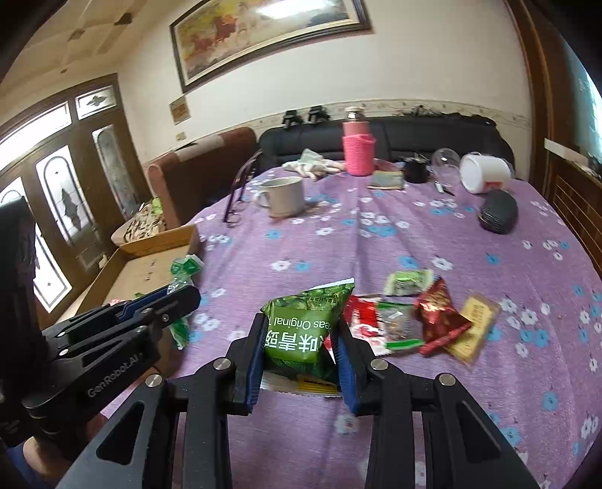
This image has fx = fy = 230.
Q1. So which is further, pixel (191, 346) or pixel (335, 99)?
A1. pixel (335, 99)

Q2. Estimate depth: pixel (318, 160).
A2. 669 millimeters

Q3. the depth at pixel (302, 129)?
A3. 1477 millimeters

